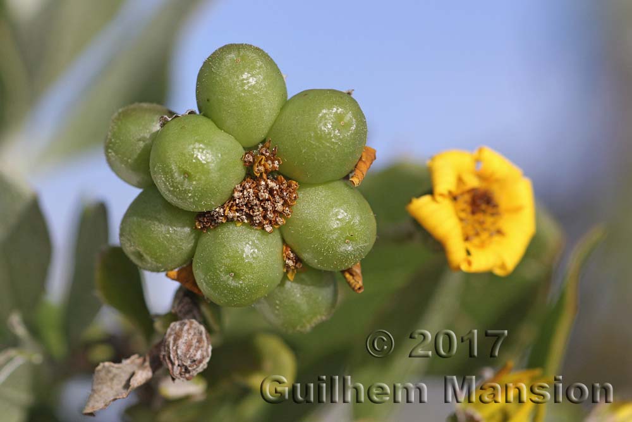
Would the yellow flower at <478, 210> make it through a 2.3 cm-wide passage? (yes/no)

Yes

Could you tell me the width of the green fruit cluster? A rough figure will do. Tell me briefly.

2 cm wide.

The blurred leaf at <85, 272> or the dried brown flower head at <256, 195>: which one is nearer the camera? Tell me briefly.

The dried brown flower head, I think.

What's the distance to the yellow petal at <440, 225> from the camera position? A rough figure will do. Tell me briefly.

I'd estimate 8 cm.

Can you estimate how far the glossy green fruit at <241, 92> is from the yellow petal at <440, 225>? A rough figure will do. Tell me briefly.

Just about 2 cm.

